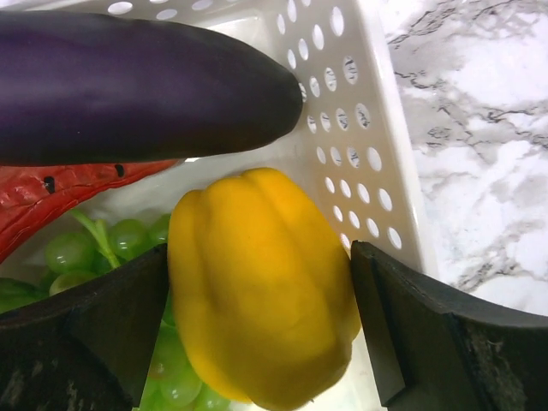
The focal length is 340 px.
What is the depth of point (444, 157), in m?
0.196
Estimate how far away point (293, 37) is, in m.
0.134
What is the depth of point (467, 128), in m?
0.195
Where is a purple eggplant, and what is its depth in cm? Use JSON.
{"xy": [128, 86], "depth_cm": 9.7}
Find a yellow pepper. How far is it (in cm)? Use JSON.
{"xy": [257, 282], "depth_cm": 10.9}
